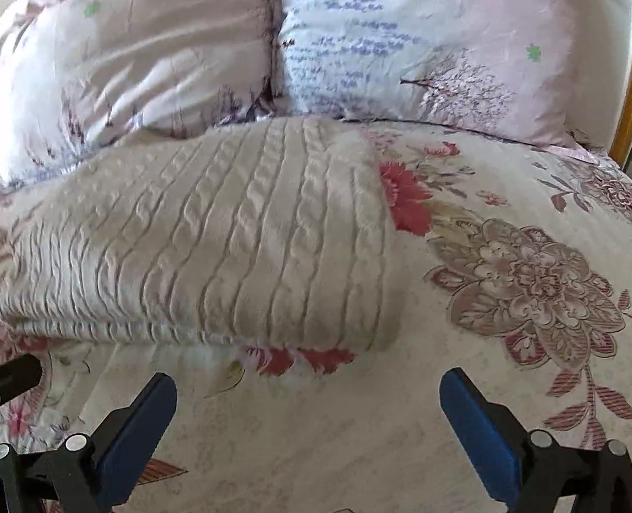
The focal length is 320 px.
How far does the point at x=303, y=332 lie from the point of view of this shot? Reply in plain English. Somewhere near 0.114 metres.
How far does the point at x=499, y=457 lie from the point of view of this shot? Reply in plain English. Somewhere near 0.059 metres.
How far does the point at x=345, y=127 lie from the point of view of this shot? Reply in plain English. Somewhere near 0.220 metres.
